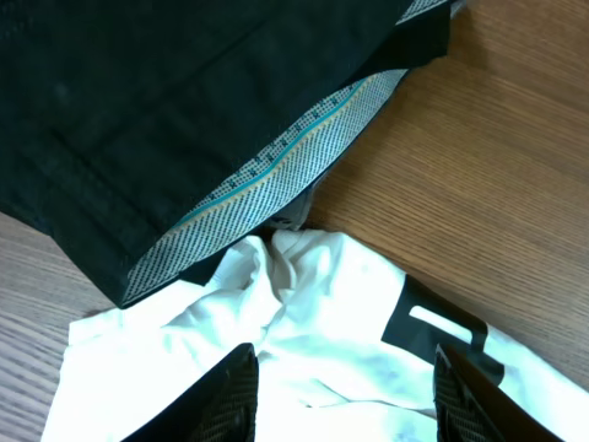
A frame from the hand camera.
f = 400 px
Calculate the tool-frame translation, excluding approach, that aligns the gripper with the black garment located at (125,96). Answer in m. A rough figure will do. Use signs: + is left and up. 0.08, 0.05
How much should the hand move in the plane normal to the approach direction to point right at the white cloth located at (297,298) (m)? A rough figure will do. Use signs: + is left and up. 0.03, -0.08
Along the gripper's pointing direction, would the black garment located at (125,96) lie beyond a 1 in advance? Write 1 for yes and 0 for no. 1
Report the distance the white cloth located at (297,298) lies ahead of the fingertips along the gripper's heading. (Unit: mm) 126
